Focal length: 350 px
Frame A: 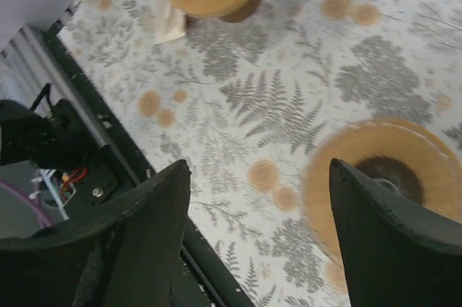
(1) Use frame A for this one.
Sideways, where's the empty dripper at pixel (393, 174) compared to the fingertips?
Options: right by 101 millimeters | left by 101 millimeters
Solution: right by 101 millimeters
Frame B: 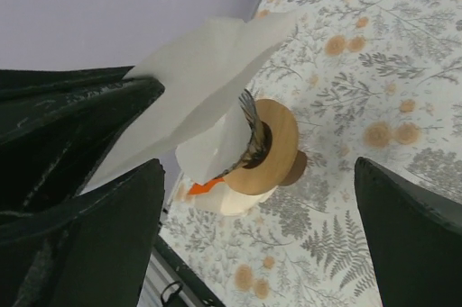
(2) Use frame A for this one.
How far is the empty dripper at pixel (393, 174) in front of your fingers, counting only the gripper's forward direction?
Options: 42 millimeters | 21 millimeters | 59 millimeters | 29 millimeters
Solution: 59 millimeters
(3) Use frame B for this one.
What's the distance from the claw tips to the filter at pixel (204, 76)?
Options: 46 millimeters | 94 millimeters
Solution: 46 millimeters
